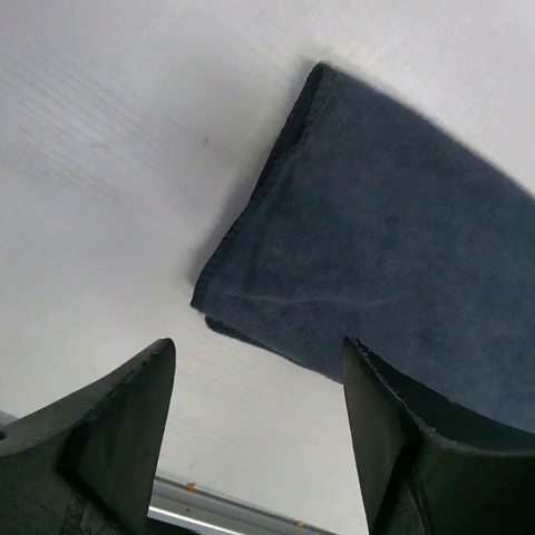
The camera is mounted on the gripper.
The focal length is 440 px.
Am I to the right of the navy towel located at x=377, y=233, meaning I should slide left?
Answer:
no
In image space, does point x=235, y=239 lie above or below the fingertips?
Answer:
above
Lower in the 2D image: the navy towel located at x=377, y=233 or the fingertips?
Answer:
the fingertips
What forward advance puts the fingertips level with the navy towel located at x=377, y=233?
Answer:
approx. 76 mm
